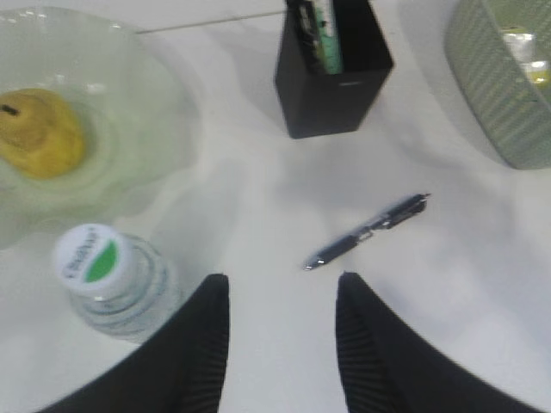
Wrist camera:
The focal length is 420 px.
Left or right: where is the yellow pear at (x=39, y=133) relative to the jaws?
left
How far forward is the yellow pear at (x=39, y=133), measured from the fingertips along where the gripper points? Answer in centimeters.
21.2
